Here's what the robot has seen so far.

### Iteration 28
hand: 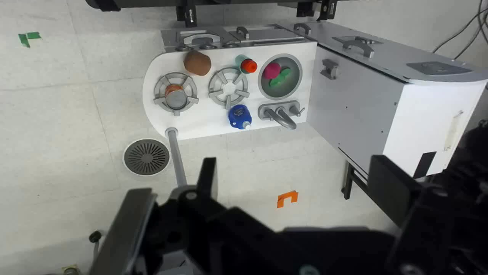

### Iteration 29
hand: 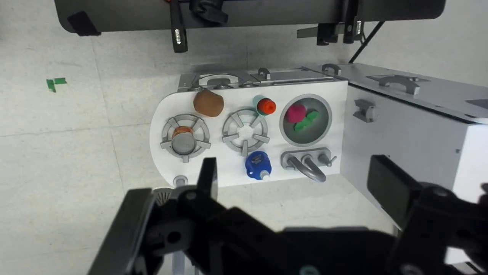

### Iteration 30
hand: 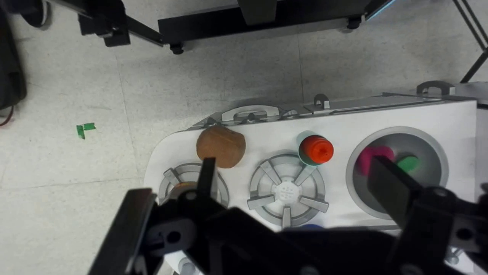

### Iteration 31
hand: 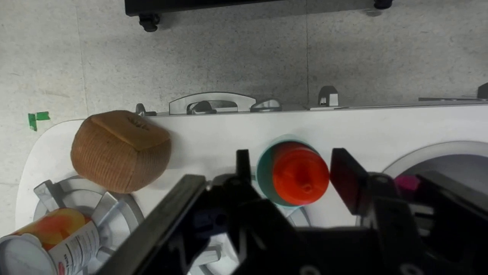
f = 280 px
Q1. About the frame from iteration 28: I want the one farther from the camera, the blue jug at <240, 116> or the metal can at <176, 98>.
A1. The blue jug

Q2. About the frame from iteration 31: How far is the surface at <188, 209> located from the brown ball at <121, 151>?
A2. About 13.6 cm

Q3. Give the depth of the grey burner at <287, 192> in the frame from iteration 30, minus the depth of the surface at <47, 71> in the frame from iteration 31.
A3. -30.5 cm

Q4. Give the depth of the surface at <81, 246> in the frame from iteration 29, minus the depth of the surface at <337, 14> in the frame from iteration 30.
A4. 58.0 cm

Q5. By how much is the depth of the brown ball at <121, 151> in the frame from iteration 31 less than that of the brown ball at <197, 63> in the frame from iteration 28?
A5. 56.8 cm

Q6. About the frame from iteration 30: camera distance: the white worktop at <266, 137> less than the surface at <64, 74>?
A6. Yes

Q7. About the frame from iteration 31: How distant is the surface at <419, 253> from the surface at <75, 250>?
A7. About 27.5 cm

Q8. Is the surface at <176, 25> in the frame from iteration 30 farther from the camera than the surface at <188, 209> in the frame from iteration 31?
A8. Yes

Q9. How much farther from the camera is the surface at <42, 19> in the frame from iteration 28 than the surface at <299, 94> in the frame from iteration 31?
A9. 34.9 cm

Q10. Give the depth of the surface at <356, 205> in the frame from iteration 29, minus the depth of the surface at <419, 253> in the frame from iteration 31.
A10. 147.4 cm

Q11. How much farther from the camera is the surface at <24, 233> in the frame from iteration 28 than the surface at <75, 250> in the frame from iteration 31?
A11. 123.7 cm

